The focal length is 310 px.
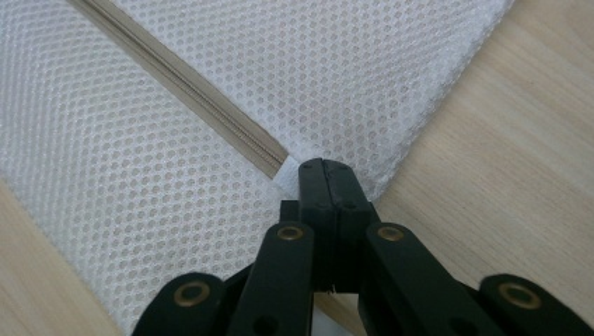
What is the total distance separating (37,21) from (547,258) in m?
0.231

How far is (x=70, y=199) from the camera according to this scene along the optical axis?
0.122 meters

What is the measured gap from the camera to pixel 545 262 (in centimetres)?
9.8

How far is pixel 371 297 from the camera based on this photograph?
6.7cm

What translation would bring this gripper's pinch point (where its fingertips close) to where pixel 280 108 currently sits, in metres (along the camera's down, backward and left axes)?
(-0.029, -0.005, 0.015)

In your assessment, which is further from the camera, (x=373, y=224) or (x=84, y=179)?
(x=84, y=179)

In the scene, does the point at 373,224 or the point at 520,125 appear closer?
the point at 373,224

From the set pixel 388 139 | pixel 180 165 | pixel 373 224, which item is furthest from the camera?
pixel 180 165

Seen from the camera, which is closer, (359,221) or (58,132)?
(359,221)

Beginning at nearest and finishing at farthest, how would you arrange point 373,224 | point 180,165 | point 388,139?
1. point 373,224
2. point 388,139
3. point 180,165

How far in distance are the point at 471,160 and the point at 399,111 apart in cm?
3.1

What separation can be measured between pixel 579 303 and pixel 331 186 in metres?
0.089

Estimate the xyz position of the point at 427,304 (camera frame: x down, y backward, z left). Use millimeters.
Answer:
(22, -48, -21)

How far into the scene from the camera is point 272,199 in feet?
0.321

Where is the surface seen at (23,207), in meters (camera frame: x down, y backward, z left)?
(0.017, -0.127, 0.115)

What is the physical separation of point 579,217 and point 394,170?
62mm

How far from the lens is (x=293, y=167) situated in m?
0.099

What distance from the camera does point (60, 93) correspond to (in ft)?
0.433

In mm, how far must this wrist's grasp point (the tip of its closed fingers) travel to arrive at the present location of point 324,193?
36

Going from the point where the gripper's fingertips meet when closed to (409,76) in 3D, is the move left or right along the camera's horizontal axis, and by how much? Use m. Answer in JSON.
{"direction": "right", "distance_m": 0.031}

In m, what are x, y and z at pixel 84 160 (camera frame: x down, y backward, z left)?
(-0.003, -0.124, 0.087)

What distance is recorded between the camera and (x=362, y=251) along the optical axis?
0.233ft

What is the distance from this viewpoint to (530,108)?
0.108 metres

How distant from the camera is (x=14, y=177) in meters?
0.129

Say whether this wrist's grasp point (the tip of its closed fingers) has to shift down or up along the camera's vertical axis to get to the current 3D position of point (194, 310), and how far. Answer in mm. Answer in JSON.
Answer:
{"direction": "down", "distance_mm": 18}

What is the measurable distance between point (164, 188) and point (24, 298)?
70mm

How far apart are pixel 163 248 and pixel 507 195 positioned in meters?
0.122
